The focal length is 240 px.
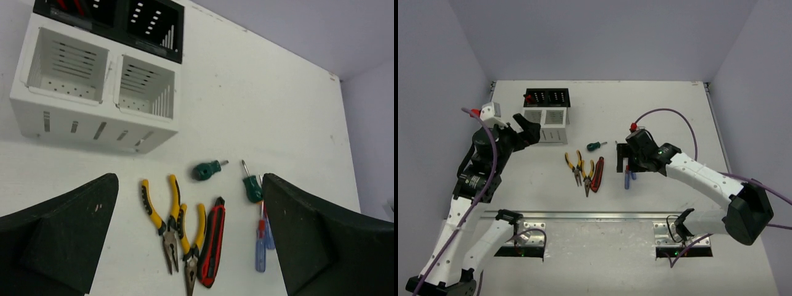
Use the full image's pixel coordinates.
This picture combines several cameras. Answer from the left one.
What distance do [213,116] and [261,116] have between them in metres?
0.149

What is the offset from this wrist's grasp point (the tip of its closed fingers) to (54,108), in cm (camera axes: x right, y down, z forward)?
(-14.6, -6.1, 10.0)

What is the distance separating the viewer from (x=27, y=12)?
1.234ft

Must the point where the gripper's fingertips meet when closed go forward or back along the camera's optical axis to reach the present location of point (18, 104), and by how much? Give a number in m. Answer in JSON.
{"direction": "forward", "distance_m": 0.091}

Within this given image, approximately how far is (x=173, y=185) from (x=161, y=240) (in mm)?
94

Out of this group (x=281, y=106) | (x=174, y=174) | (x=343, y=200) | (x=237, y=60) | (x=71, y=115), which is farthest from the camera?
(x=343, y=200)

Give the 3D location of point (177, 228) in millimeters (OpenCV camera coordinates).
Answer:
(-36, 132, 412)

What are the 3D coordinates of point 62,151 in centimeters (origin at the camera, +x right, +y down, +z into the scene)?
(-20.4, 0.0, 35.8)

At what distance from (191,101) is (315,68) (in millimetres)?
517

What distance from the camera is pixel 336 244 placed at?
2.71 inches

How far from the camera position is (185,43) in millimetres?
526

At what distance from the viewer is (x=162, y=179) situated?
16.88 inches

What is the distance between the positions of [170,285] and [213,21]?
0.582 meters

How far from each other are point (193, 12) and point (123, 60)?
33.4 cm

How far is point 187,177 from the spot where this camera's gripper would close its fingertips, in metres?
0.306

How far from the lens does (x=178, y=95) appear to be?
33.2 cm

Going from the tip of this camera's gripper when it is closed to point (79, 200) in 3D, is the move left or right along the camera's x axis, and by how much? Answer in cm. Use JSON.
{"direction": "left", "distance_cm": 4.6}

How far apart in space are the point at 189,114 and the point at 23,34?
30.0 cm

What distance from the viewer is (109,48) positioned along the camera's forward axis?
29.3 cm

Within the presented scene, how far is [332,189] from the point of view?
67.9 cm

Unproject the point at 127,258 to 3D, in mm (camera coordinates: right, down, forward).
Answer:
(-111, 166, 371)

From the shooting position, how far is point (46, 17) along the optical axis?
26.6 cm

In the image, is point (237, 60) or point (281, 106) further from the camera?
point (281, 106)

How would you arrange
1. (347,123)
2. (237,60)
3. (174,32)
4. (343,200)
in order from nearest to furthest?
(174,32), (237,60), (343,200), (347,123)

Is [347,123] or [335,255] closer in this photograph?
[335,255]

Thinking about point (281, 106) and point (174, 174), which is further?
point (281, 106)

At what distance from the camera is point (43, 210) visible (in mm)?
88
